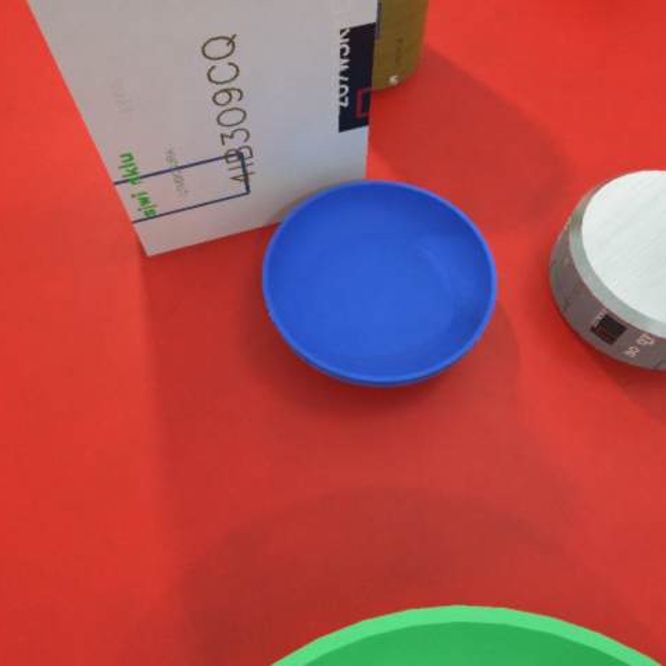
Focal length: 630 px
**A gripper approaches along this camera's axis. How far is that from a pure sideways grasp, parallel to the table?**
approx. 64 degrees

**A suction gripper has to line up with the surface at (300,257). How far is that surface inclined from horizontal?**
approx. 37 degrees

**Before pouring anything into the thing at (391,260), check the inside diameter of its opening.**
approx. 9.3 cm

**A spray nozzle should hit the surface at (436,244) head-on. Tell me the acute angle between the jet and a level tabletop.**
approx. 55 degrees

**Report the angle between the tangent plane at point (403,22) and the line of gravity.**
approx. 0 degrees

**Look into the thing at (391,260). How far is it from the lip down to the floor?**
approx. 1.9 cm

